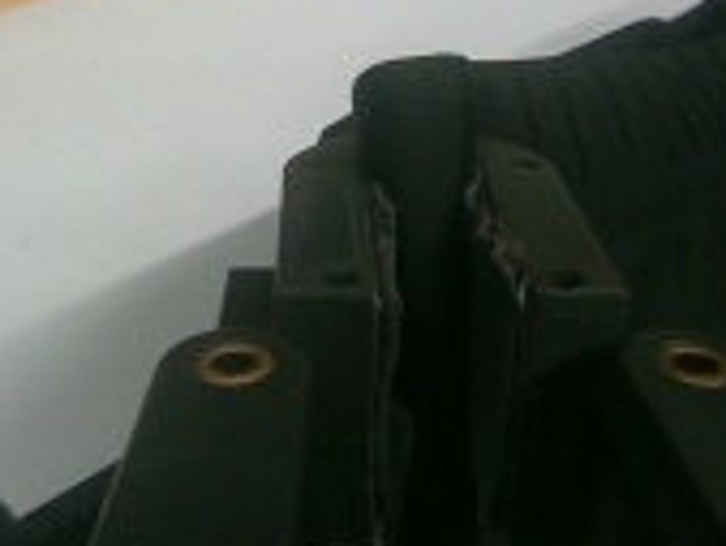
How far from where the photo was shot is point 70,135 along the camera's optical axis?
0.185 m

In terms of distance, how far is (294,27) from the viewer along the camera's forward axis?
0.208m

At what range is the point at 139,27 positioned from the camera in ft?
0.665

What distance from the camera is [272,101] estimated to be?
7.71 inches

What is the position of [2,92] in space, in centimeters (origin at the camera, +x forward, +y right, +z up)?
(18.8, -7.5, 3.8)

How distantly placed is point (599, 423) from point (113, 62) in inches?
6.04

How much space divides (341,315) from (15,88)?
0.141 m

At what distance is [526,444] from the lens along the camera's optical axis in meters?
0.078

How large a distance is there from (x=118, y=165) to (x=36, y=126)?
0.065ft

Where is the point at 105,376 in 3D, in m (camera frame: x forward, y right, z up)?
(0.160, -0.044, -0.017)

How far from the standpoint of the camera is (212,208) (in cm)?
18.0

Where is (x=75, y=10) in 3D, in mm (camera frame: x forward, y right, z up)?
(203, -65, 59)

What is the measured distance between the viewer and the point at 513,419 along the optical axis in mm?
77

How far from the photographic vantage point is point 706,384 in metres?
0.066

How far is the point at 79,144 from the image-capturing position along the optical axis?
0.184 metres
